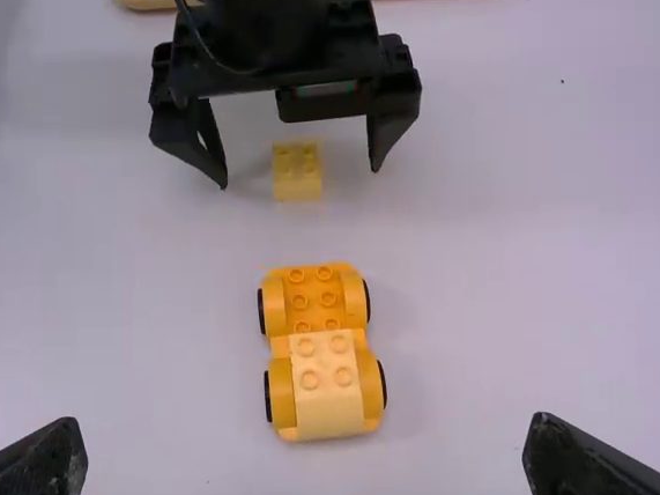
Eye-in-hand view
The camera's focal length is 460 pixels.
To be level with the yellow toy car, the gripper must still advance 0.10 m.
